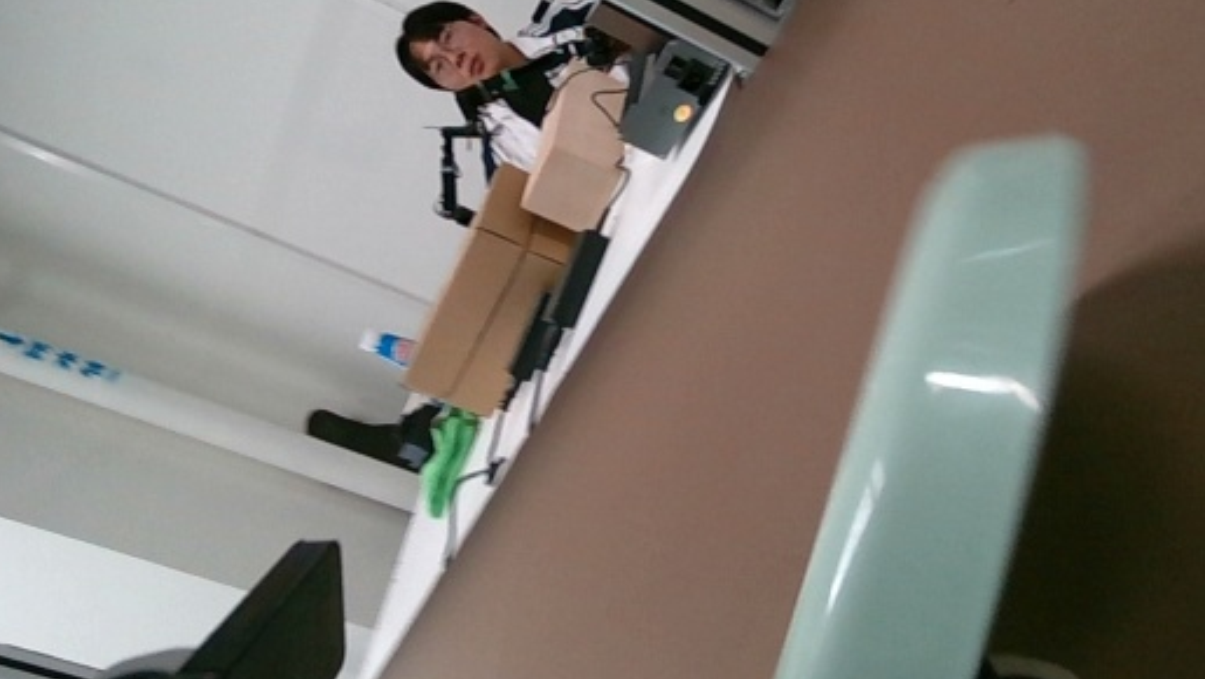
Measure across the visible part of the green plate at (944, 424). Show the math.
True size ≈ 2.9 cm
Edges: (847, 437), (1029, 492)
Size in the image = √((1029 - 847)² + (492 - 437)²) = 190 px
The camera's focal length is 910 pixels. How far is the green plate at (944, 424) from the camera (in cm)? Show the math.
Distance = focal length · true size / size in the image = 910 · 2.9 / 190 = 13.9 cm
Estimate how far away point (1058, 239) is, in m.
0.155
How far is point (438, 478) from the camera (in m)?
1.300
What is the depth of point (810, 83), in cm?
55.2
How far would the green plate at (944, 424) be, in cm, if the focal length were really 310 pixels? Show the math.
Distance = focal length · true size / size in the image = 310 · 2.9 / 190 = 4.7 cm
